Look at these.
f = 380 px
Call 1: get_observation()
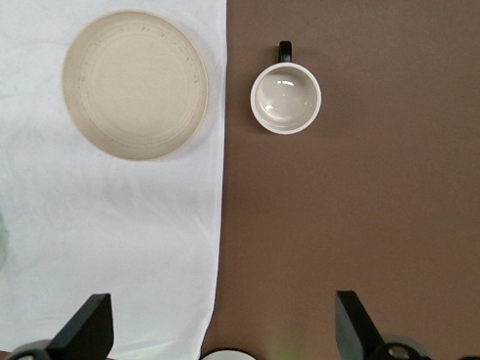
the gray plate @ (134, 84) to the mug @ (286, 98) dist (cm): 23.8
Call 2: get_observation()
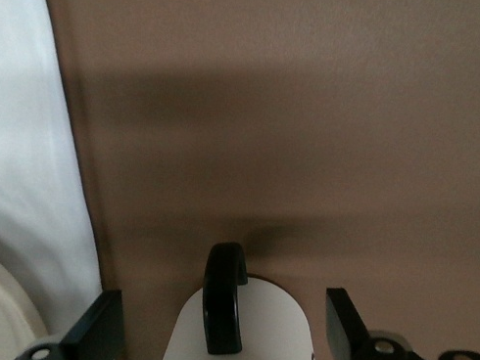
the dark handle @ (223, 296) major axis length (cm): 5.4
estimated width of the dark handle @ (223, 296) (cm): 1.6
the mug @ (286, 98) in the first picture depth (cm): 58.5
